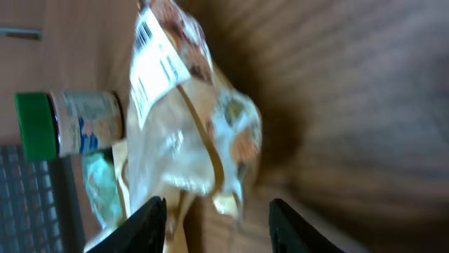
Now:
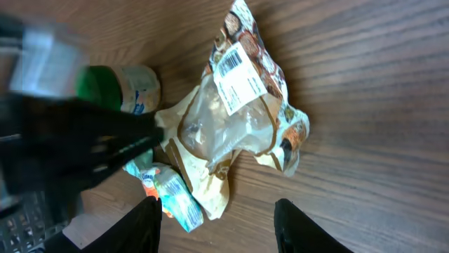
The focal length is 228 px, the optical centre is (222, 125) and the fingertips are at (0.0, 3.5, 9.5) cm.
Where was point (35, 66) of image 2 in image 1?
out of view
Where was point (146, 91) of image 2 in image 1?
[97, 118]
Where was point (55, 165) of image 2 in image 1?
out of view
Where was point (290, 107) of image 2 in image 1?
[236, 100]
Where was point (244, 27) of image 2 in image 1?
out of view
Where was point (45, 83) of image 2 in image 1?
out of view
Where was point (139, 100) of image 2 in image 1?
[87, 130]
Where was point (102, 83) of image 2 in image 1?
[28, 110]
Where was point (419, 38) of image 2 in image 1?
out of view
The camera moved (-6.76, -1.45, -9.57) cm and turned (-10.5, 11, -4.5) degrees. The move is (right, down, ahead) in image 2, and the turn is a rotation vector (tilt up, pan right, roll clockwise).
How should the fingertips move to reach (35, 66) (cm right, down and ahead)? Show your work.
Same point in image 1: out of view, so can't triangulate
Depth ≈ 14.7 cm
Right of the camera ≈ -12.2 cm
Down from the camera ≈ -3.9 cm
Offset = (right, down, depth) − fingertips = (-12.2, -3.9, 14.7) − (0.0, 3.5, 9.5) = (-12.2, -7.4, 5.2) cm
If I closed now, would that point be between the fingertips? no
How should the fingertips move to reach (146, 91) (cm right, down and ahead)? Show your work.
Same point in image 1: (97, 118)
Lens distortion: small
Corrected for the turn = (97, 118) rotated by (10.5, -11, 4.5) degrees = (30, 58)
Shift in x = 30 − 146 = -116 px
Pixels from centre = 30 − 222 = -192 px
Depth = (focal length × move right − pixels from centre × move ahead) ÷ shift = (228 × (-6.76) − (-192) × (-9.57)) ÷ (-116) = (-1541.28 − 1837.44) ÷ (-116) = -3378.72 ÷ (-116) = 29.1 cm
Right of the camera = (x − centre x) × depth ÷ focal length = (146 − 222) × 29.1 ÷ 228 = -9.7 cm
Down from the camera = (y − centre y) × depth ÷ focal length = (91 − 125) × 29.1 ÷ 228 = -4.3 cm
Offset = (right, down, depth) − fingertips = (-9.7, -4.3, 29.1) − (0.0, 3.5, 9.5) = (-9.7, -7.8, 19.6) cm
If I closed now, would that point be between the fingertips? no
